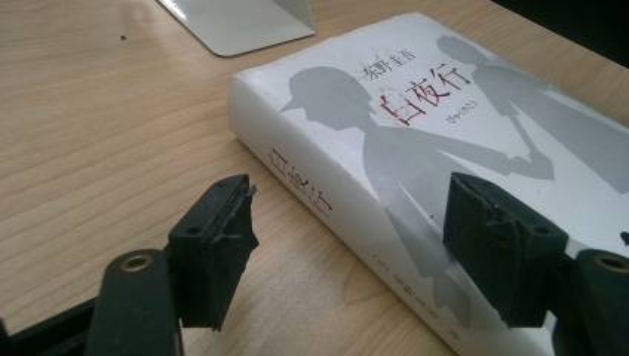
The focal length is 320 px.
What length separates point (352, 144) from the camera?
12.4 cm

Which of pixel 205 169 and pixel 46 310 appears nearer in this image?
pixel 46 310

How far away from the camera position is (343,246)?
0.142 metres

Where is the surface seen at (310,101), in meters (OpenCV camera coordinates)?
(-0.001, -0.032, 0.135)

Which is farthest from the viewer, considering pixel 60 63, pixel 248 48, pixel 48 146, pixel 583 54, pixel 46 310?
pixel 583 54

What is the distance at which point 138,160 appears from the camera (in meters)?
0.149

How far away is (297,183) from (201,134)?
65mm

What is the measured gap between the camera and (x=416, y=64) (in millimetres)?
169

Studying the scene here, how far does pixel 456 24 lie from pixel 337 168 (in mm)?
309

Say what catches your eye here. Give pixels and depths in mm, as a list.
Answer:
- book [447,125]: 142 mm

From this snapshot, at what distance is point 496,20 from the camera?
372 mm

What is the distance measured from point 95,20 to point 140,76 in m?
0.070

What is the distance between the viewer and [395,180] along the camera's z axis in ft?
0.385

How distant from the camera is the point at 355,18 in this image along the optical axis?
295mm

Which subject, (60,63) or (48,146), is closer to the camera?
(48,146)

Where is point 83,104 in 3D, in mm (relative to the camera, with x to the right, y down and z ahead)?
(-118, -38, 164)

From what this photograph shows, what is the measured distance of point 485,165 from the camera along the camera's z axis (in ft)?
0.396

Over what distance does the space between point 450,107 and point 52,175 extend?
0.180 metres
